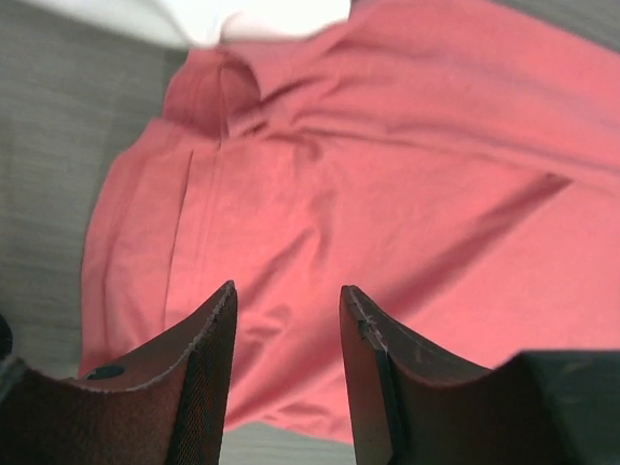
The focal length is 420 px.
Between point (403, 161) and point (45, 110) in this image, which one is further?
point (403, 161)

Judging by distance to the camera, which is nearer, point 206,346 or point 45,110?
point 206,346

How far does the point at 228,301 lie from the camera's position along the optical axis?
0.411 ft

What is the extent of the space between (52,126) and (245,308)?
0.167m

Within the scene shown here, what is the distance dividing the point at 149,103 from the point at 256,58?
0.079 meters

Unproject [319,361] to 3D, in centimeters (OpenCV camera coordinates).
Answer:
(0.7, 9.5, 31.0)

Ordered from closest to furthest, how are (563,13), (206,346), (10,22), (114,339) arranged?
(206,346)
(10,22)
(114,339)
(563,13)

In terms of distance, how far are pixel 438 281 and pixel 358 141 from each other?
13.1cm

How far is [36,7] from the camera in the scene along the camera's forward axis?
0.752ft

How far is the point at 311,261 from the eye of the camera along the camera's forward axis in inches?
12.20

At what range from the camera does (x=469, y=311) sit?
35.8 centimetres

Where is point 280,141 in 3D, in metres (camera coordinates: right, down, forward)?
(-0.019, -0.060, 0.282)

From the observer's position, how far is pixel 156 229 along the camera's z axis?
27.7 centimetres

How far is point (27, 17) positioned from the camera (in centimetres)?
23.0

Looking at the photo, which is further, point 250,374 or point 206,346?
point 250,374

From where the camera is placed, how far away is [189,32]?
22.5 centimetres

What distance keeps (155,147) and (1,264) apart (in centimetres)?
12.3

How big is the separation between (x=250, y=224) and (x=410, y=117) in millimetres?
134

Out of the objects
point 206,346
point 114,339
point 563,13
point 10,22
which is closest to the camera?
point 206,346

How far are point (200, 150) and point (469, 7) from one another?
8.08 inches

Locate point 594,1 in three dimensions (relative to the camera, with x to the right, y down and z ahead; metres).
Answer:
(0.206, -0.167, 0.310)

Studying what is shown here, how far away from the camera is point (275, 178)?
288mm

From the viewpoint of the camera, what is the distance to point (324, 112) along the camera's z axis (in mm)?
283
